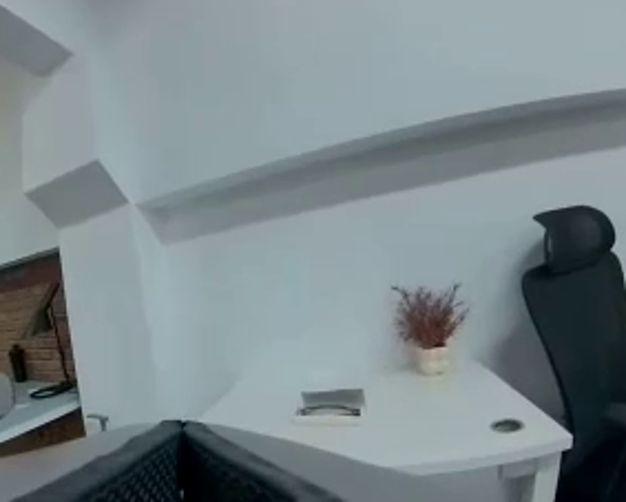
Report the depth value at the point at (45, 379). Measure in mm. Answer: 1249 mm.
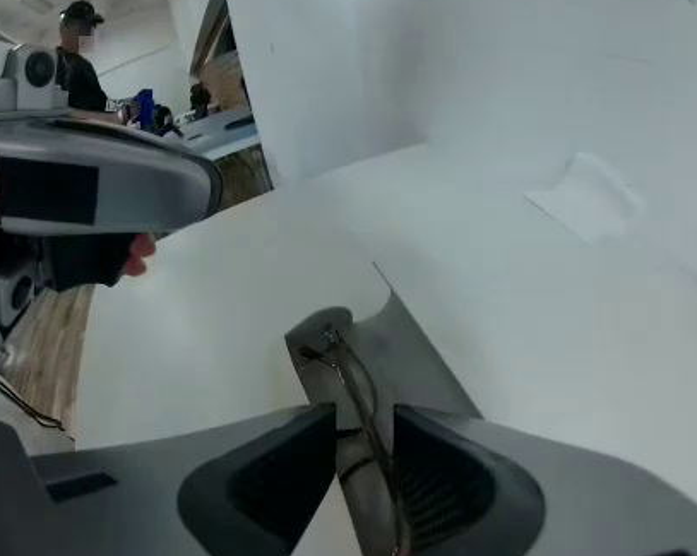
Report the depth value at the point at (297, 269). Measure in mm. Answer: 251 mm.
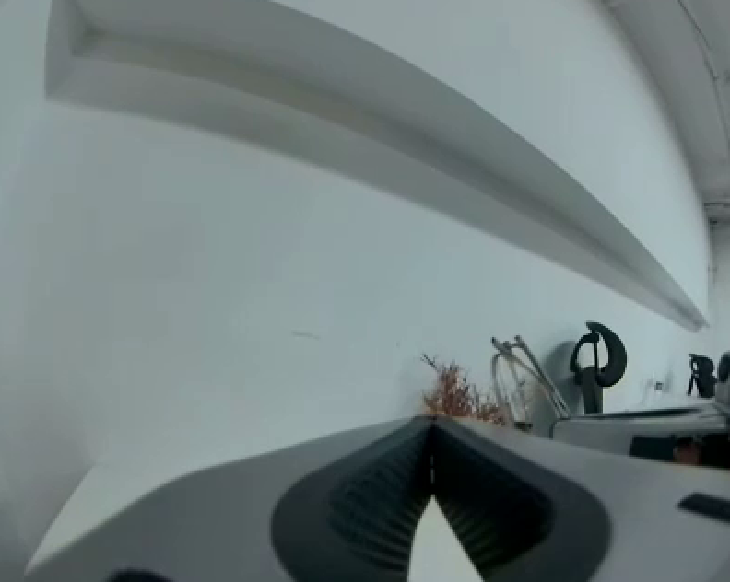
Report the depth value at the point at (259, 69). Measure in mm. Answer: 416 mm.
